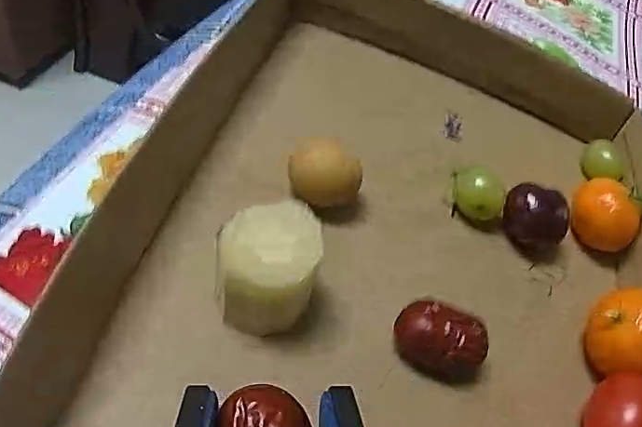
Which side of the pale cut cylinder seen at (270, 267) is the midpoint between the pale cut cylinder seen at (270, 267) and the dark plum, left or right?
right
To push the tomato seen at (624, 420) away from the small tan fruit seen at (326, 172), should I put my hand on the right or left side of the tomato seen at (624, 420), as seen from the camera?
left
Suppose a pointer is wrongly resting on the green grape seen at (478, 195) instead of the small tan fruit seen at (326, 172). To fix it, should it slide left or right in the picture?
left
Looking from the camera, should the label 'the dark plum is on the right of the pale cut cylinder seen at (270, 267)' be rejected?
no
